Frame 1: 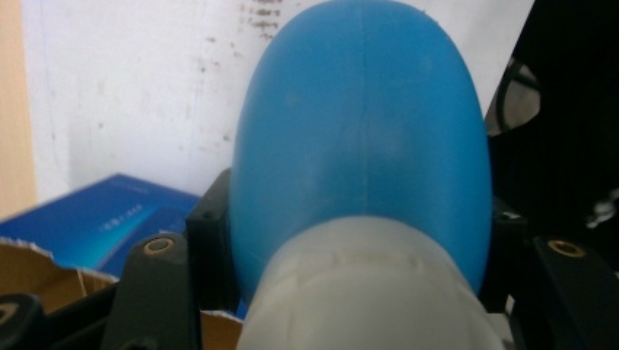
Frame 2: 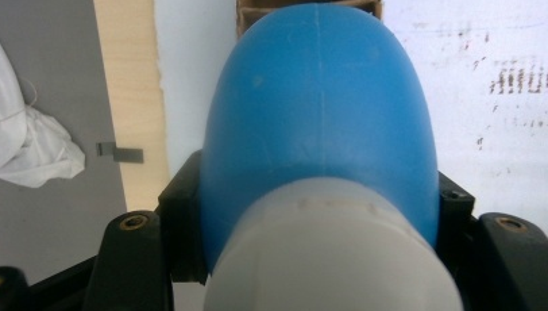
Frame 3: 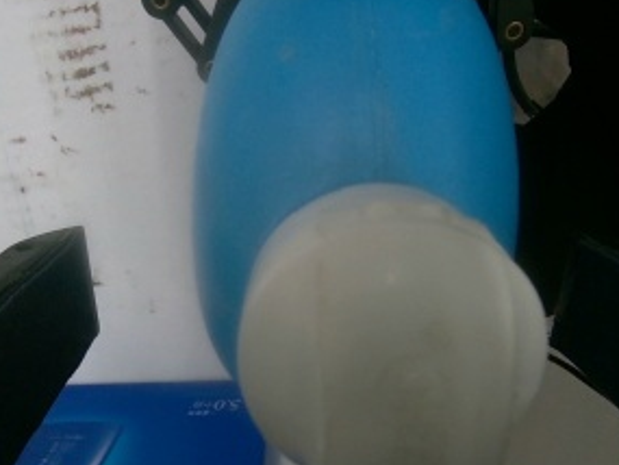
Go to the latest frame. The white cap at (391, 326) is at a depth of 5.9 cm.
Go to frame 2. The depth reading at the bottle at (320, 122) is 7.8 cm.
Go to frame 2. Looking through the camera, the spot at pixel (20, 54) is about 101.3 cm away.
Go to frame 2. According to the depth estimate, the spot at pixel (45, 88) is 103.9 cm from the camera.
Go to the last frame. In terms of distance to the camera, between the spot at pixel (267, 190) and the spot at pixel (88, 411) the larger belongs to the spot at pixel (88, 411).
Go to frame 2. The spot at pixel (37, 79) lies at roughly 103.1 cm from the camera.
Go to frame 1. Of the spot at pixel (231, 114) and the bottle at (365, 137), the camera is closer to the bottle at (365, 137).
